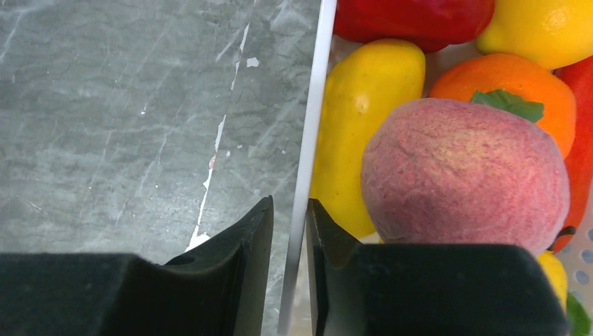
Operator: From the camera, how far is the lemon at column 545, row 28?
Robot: About 6.0 inches.
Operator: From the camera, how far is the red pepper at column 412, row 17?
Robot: About 5.6 inches.
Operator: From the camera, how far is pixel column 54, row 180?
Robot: About 7.5 inches.
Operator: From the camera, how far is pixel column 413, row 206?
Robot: About 3.9 inches.
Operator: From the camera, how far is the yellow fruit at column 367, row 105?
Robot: About 5.8 inches.
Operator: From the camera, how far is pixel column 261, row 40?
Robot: About 7.5 inches.
